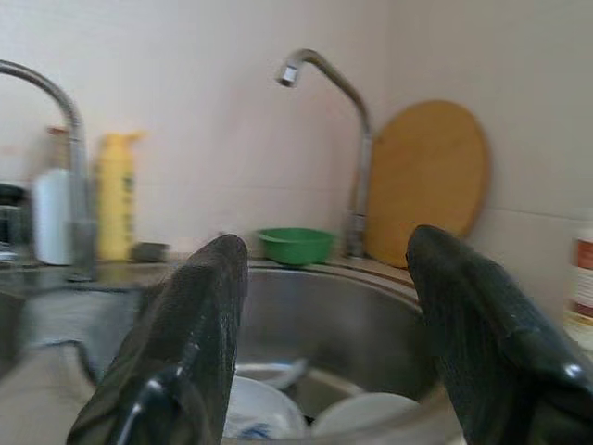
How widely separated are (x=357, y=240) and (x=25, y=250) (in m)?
0.515

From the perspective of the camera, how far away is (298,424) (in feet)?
1.500

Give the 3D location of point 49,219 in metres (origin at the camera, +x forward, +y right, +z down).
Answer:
(0.515, -0.337, 0.003)

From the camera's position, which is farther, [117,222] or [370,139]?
[370,139]

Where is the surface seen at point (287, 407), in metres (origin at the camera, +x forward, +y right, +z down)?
(0.485, -0.010, 0.246)

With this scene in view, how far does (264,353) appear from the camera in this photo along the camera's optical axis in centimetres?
59.2

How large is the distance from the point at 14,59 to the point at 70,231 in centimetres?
26.3

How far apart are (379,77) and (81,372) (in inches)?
29.21

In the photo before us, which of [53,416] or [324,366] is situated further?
[324,366]

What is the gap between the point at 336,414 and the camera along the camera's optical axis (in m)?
0.443

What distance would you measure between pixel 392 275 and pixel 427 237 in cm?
50.7

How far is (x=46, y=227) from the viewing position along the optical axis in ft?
1.694

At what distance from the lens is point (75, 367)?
29.4 centimetres

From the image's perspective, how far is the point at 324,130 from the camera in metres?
0.750

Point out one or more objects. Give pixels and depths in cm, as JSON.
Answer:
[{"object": "plates", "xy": [255, 413], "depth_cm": 48.2}]

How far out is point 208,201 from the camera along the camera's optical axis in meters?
0.660

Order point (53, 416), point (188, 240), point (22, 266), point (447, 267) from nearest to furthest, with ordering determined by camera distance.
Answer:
point (447, 267) < point (53, 416) < point (22, 266) < point (188, 240)

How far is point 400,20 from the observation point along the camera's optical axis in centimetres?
77.9
